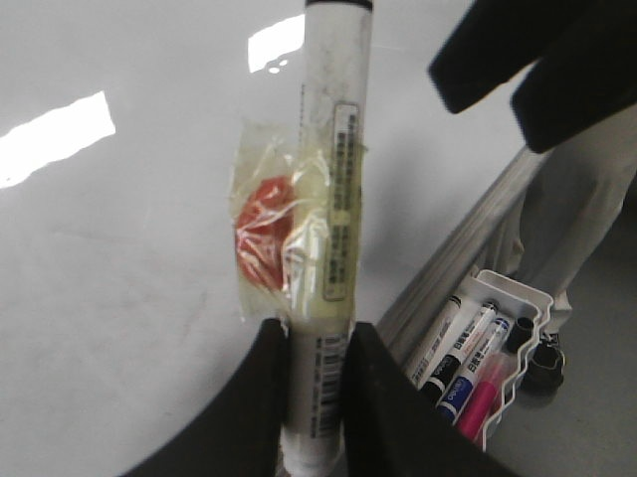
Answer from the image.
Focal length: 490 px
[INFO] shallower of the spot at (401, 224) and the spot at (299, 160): The spot at (299, 160).
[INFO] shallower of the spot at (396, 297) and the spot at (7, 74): The spot at (7, 74).
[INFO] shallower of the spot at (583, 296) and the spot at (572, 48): The spot at (572, 48).
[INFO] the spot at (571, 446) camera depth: 102.3 cm.
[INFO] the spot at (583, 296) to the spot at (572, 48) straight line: 138.4 cm.
